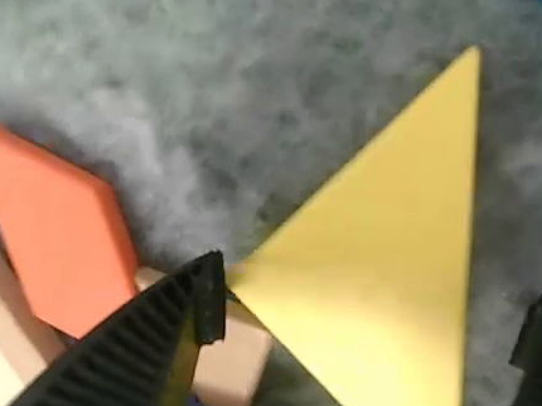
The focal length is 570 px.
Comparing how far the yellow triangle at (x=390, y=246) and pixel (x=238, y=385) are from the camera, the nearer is the yellow triangle at (x=390, y=246).
